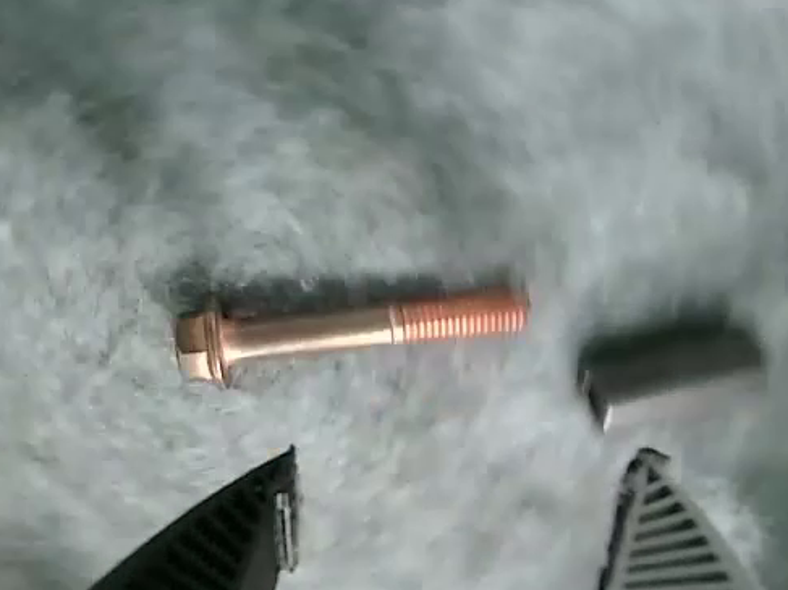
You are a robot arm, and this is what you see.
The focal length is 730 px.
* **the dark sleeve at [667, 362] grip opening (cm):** 1.9
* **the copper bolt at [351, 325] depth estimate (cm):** 16.1
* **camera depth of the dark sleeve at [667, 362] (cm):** 15.2
